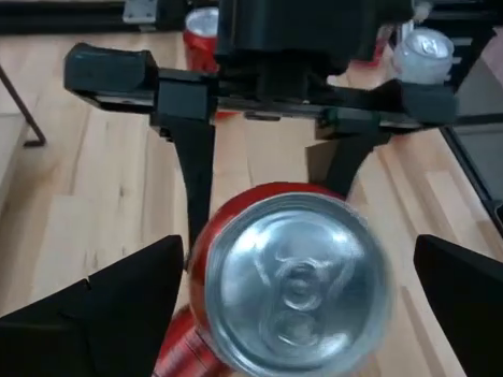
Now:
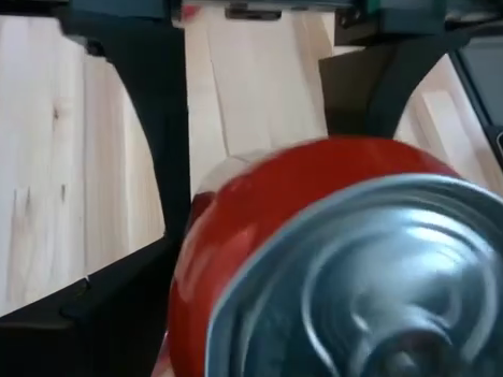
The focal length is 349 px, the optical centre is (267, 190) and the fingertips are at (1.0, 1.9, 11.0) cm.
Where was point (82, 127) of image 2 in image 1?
[141, 203]
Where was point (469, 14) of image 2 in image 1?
[401, 123]
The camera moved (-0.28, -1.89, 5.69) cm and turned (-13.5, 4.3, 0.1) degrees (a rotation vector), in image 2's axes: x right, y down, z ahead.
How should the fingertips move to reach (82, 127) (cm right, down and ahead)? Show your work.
Match in image 1: (141, 203)
Lens distortion: small
Corrected for the turn = (141, 203) rotated by (13.5, -4.3, -0.1) degrees = (108, 119)
Shift in x = 108 - 82 = 26 px
Pixels from centre = 108 - 267 = -159 px
Depth = (focal length × move right - pixels from centre × move ahead) / shift = (349 × (-0.28) - (-159) × 5.69) / 26 = (-97.72 - (-904.71)) / 26 = 806.99 / 26 = 31.0 cm
Right of the camera ≈ -16.6 cm
Down from the camera ≈ -5.6 cm
From the fingertips = (right, down, depth) - fingertips = (-16.6, -5.6, 31.0) - (1.0, 1.9, 11.0) = (-17.6, -7.5, 20.0) cm
Between the fingers? no
